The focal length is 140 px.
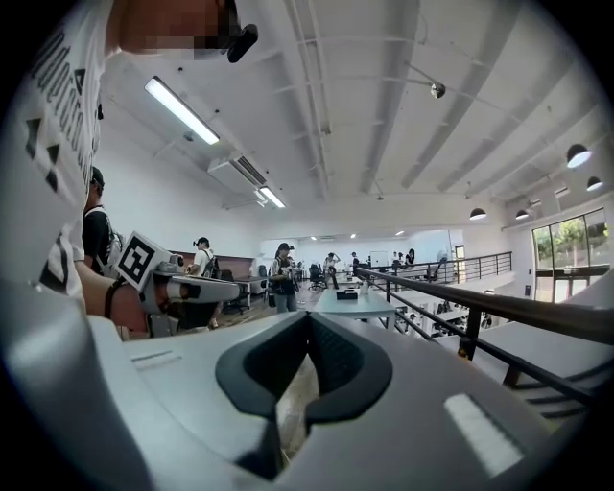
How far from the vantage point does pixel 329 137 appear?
2.394 meters

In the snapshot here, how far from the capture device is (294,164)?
3.229 m

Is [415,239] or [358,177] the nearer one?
[358,177]

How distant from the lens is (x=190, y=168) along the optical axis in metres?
2.463

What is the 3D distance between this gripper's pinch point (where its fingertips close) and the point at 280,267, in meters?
2.107

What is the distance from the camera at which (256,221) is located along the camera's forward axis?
5357 millimetres

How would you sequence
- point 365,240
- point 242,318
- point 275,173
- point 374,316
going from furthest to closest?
1. point 365,240
2. point 275,173
3. point 242,318
4. point 374,316

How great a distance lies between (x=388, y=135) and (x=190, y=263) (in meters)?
4.976

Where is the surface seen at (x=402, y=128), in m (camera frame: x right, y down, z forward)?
(1.905, -2.266, 2.264)

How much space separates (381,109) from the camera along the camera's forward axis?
1.895m

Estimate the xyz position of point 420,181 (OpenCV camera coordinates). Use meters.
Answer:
(3.721, -1.879, 4.016)

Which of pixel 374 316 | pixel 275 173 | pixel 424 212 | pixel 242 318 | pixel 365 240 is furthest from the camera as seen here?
pixel 365 240

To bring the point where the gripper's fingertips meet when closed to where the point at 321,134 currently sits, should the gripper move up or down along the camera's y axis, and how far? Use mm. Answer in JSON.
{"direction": "up", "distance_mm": 1884}

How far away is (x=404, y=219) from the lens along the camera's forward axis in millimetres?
4553

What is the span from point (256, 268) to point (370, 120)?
5.584 metres

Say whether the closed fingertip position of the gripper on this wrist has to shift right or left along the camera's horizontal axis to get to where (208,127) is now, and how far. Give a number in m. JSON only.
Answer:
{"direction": "left", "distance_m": 1.319}

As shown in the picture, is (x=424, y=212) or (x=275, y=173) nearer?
(x=275, y=173)

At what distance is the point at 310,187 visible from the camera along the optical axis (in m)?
4.275

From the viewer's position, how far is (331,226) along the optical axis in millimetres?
4969

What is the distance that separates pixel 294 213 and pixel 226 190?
2.408 meters

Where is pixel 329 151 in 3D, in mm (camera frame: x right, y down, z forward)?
(404, -1826, 2784)

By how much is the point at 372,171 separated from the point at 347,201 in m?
1.495

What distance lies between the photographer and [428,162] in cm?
294.9

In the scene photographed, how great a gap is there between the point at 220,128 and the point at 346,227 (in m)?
4.364

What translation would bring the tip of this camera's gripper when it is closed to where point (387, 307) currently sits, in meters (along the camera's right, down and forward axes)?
(0.788, 0.661, 1.183)

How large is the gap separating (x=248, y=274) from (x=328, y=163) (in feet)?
14.339

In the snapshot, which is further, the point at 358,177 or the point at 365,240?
the point at 365,240
